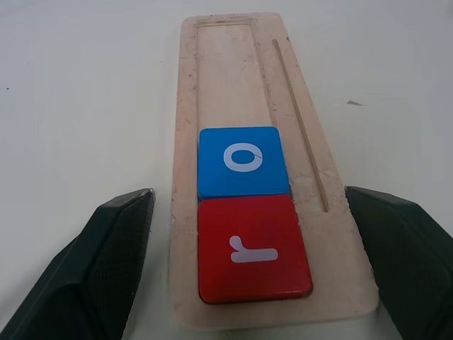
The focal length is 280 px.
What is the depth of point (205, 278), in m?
0.073
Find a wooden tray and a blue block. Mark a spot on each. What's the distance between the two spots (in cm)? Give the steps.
Wooden tray: at (241, 79), depth: about 13.3 cm
Blue block: at (241, 161), depth: about 9.5 cm
Offset in the image plane: about 4.0 cm
Depth offset = 13.3 - 9.5 = 3.8 cm
Straight-line distance = sqrt(offset in the image plane^2 + depth offset^2) = sqrt(4.0^2 + 3.8^2) = 5.5 cm
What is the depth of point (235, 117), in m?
0.119
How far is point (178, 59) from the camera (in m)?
0.161
